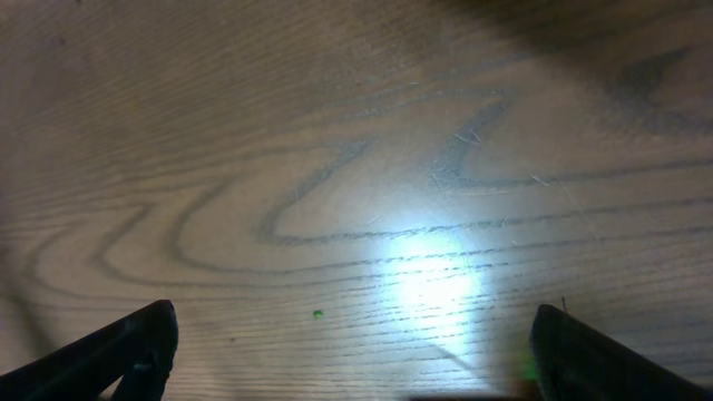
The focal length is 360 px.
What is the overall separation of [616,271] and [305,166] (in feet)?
0.648

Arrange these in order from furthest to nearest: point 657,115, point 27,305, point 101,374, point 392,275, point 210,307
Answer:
point 27,305, point 210,307, point 392,275, point 657,115, point 101,374

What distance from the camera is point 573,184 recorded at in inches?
7.82

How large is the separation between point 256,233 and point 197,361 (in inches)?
6.11

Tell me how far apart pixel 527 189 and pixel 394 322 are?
127 millimetres

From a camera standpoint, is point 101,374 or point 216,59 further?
point 216,59

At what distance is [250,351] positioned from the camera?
0.309 m

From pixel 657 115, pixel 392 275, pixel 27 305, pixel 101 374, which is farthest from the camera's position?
pixel 27 305

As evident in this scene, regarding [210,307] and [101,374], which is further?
[210,307]

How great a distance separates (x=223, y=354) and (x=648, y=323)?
315 millimetres

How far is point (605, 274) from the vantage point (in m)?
0.205

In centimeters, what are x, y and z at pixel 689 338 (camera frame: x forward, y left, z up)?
(20.0, -18.7, -7.8)

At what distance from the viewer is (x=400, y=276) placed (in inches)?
9.70

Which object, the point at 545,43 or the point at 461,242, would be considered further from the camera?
the point at 461,242

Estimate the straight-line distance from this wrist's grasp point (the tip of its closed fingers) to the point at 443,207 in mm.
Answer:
145

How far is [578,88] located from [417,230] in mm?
119

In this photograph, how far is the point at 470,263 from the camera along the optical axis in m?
0.229

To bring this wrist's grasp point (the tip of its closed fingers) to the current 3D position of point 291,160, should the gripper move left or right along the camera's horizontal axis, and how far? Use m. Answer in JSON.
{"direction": "left", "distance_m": 0.042}

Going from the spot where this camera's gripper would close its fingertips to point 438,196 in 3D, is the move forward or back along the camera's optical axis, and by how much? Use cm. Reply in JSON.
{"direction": "forward", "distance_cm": 13.0}

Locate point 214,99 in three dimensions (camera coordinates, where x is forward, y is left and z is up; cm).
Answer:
(25.7, 9.9, 7.1)

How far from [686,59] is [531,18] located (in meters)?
0.073

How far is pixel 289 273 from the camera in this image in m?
0.275

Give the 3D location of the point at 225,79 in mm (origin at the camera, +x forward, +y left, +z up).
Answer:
(250, 88, 83)

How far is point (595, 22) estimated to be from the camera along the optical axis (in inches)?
6.99

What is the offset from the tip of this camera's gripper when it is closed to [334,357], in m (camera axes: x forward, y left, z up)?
(0.187, 0.014, -0.089)

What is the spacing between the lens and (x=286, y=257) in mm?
272

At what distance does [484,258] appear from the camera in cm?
22.5
